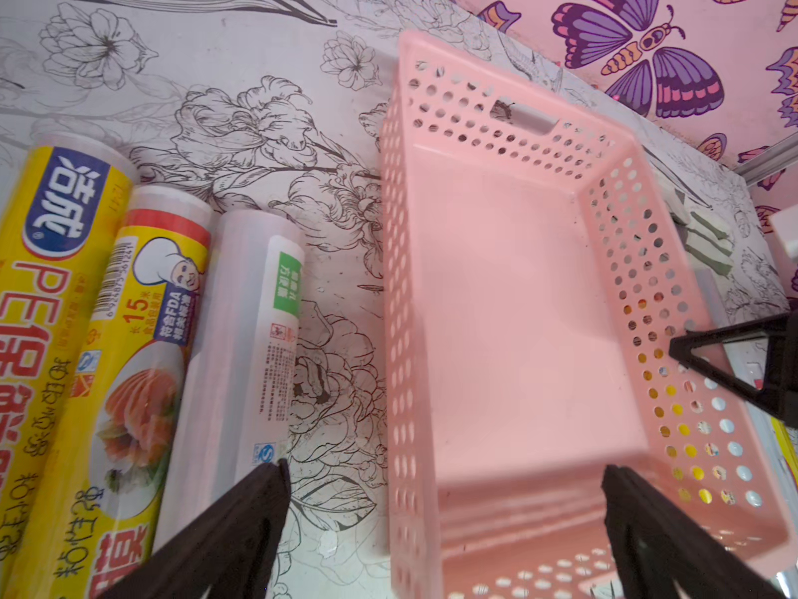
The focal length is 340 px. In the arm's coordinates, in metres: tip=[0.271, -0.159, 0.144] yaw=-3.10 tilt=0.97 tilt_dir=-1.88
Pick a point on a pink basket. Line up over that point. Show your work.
Pink basket: at (537, 383)
Going straight down, the gripper lands at: (349, 466)
Gap right in the image ≈ 0.142 m
Gap up in the image ≈ 0.055 m
Image right, in the arm's axes = (cos(yaw), sin(yaw)) = (cos(-3.10), sin(-3.10)) = (-0.999, -0.042)
Image up, in the arm's axes = (-sin(yaw), cos(yaw)) = (0.042, -0.999)
Move = gap right × image right + gap up × image up = 0.142 × (-0.999, -0.042) + 0.055 × (0.042, -0.999) = (-0.140, -0.061) m
New position = tip + move = (0.271, -0.159) + (-0.140, -0.061) = (0.131, -0.220) m
Length of the move = √((-0.140)² + (-0.061)²) = 0.153 m
Lined up already (within 0.02 m)? 0.153 ≥ 0.02, so no
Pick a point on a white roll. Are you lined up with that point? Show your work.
White roll: at (238, 388)
Going straight down, the gripper lands at: (349, 466)
Gap right in the image ≈ -0.065 m
Gap up in the image ≈ 0.035 m
Image right, in the arm's axes = (cos(yaw), sin(yaw)) = (cos(-3.10), sin(-3.10)) = (-0.999, -0.042)
Image up, in the arm's axes = (-sin(yaw), cos(yaw)) = (0.042, -0.999)
Move = gap right × image right + gap up × image up = -0.065 × (-0.999, -0.042) + 0.035 × (0.042, -0.999) = (0.066, -0.032) m
New position = tip + move = (0.271, -0.159) + (0.066, -0.032) = (0.337, -0.191) m
Length of the move = √(0.066² + (-0.032)²) = 0.073 m
Lined up (within 0.02 m)? 0.073 ≥ 0.02, so no
